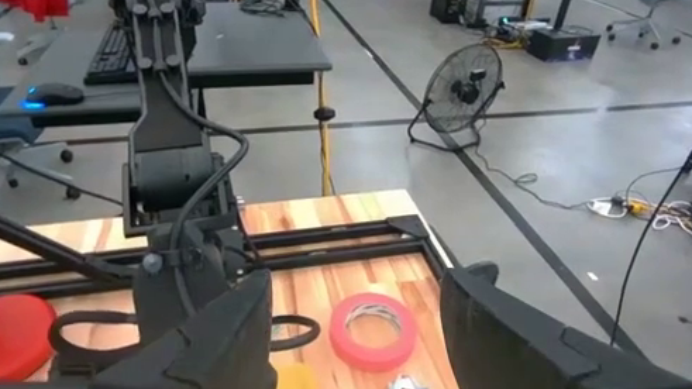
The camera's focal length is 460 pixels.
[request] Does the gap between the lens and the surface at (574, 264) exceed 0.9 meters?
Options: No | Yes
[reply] Yes
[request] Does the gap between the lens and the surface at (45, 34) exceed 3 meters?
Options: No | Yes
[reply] Yes
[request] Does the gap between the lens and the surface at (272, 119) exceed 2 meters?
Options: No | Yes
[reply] Yes
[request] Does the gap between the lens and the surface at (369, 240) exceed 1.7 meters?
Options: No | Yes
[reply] No
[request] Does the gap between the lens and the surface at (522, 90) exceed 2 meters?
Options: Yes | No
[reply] Yes
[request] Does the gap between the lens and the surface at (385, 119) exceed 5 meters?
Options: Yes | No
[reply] No
